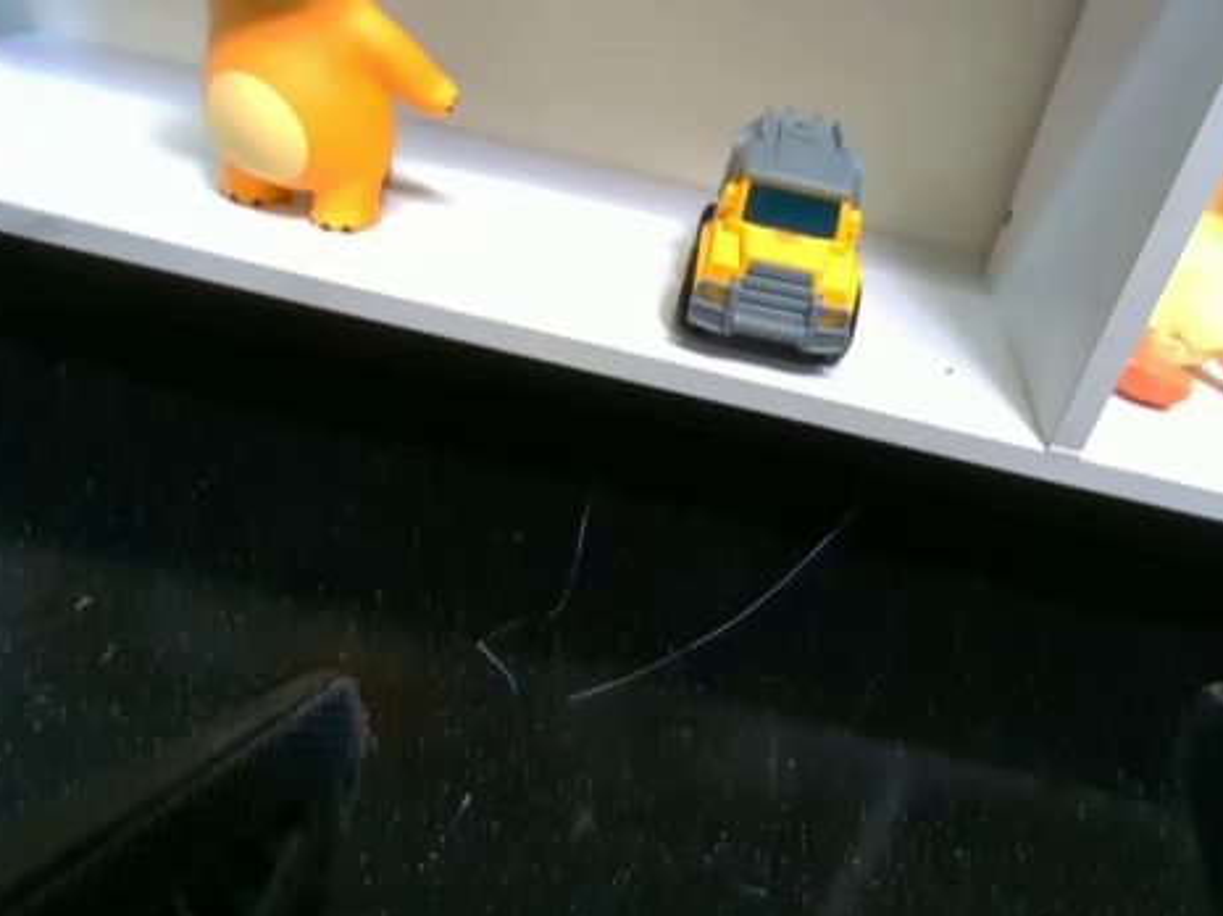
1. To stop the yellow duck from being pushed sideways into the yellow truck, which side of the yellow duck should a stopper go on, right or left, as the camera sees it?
left
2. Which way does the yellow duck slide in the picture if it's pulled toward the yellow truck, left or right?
left
